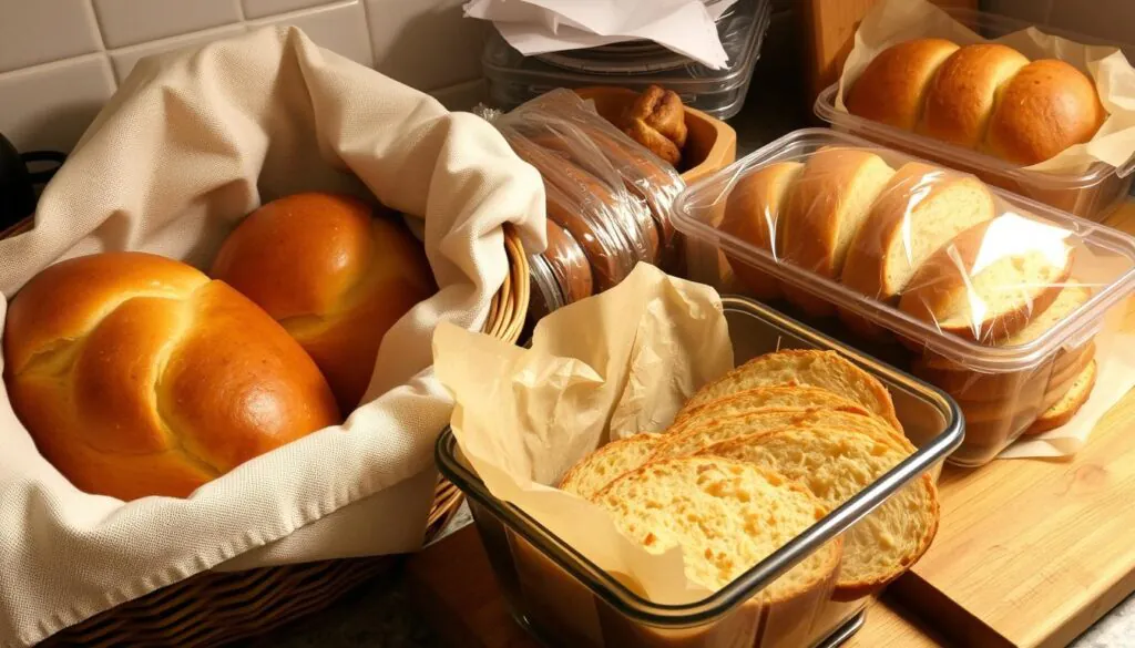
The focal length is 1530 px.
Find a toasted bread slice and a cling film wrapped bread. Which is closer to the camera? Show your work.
Toasted bread slice: at (777, 423), depth ~ 78.3 cm
Cling film wrapped bread: at (596, 189), depth ~ 96.2 cm
Compare the depths: 78.3 < 96.2
Closer to the camera: toasted bread slice
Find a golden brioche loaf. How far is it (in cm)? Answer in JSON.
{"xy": [980, 98], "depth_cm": 105.3}
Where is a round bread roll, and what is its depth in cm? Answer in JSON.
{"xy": [327, 279], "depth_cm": 83.7}
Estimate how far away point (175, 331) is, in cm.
77.8
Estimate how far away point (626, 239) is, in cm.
95.4
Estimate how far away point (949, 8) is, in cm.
123.3
